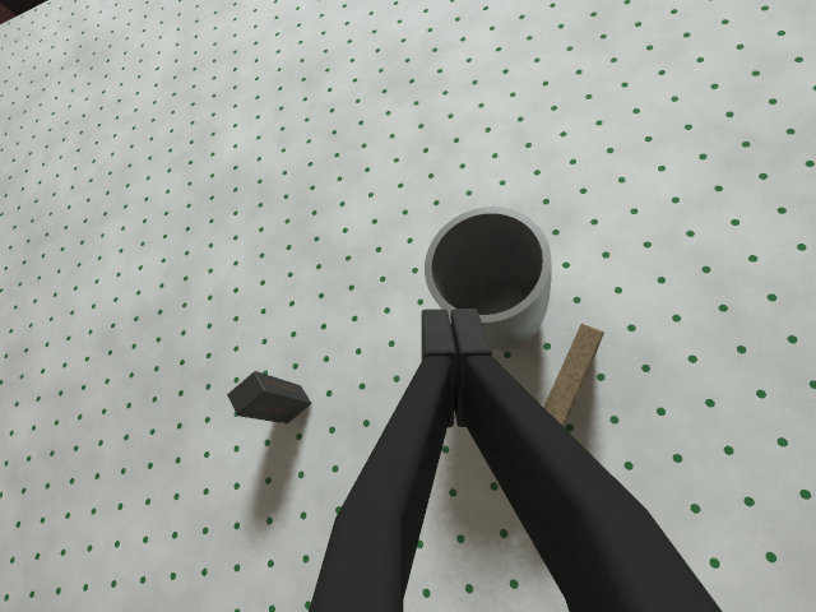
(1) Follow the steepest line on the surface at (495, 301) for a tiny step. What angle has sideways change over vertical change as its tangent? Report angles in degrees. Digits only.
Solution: 90
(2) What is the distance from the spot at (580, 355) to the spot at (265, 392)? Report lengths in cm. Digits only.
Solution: 16.0
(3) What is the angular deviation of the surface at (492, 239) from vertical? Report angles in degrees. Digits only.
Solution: 2
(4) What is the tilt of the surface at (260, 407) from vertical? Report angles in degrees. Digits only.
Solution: 0
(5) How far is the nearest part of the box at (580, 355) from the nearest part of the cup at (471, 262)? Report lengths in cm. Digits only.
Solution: 1.7
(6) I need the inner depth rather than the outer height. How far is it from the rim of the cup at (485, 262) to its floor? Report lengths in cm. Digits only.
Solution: 7.6
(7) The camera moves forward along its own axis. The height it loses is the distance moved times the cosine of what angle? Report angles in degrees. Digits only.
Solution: 26
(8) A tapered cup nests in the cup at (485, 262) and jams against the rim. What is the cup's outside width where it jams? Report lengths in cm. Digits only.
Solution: 4.8
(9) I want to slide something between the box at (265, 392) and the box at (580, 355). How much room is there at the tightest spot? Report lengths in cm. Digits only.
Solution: 13.6
